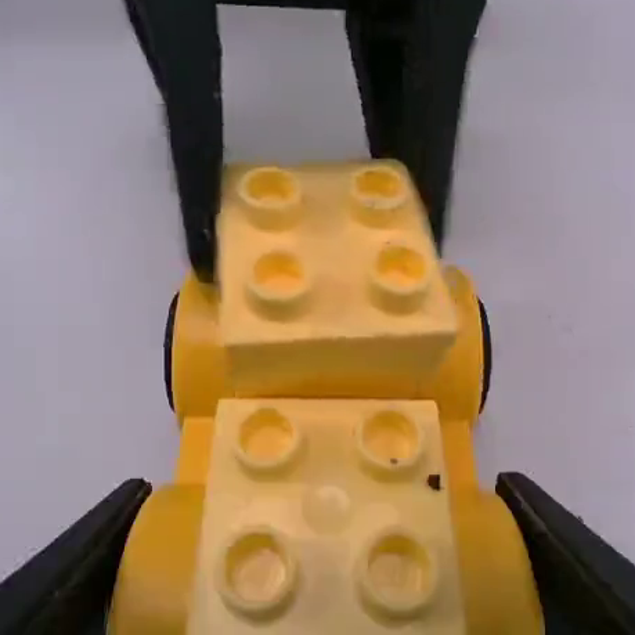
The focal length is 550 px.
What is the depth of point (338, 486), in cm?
7.0
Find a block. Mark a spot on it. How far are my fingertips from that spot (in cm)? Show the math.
Where the fingertips would meet: at (329, 508), depth ≈ 9.5 cm
Block: at (328, 530), depth ≈ 6.7 cm
Ahead = object depth - fingertip depth = 6.7 - 9.5 = -2.8 cm
Right of the fingertips ≈ 0.0 cm
Down from the fingertips ≈ -0.8 cm
Straight-line distance = √(ahead² + right² + down²) = √((-2.8)² + 0.0² + (-0.8)²) = 2.9 cm
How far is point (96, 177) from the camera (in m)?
0.172
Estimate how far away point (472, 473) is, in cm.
8.9
